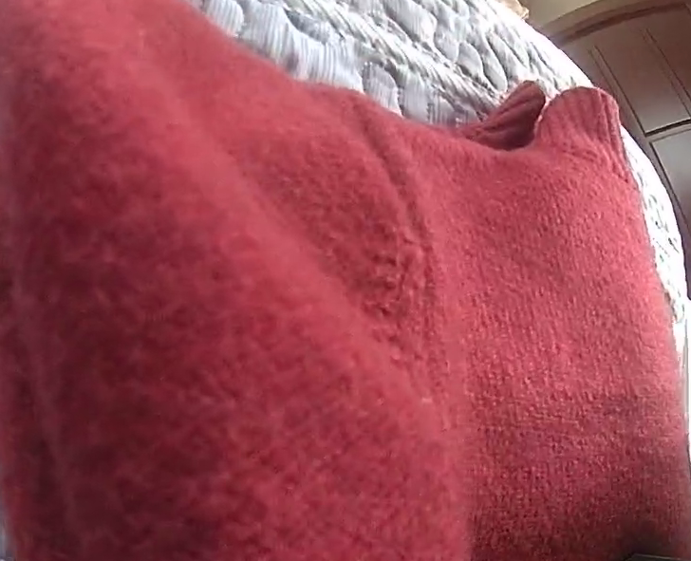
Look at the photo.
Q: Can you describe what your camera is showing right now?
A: A red knitted sweater fills most of the view, lying on a pale quilted cover, with its ribbed collar toward the upper right. Behind it, in the top right corner, is a dark brown panelled surface that looks like wood.
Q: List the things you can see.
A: Red sweater, pale quilted cover, brown panelled surface
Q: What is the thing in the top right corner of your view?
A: A dark brown panelled wooden surface
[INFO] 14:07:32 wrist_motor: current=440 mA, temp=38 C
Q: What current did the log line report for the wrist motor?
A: The wrist motor current was reported as 440 mA.
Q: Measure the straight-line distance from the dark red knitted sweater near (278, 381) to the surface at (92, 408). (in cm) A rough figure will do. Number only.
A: 2
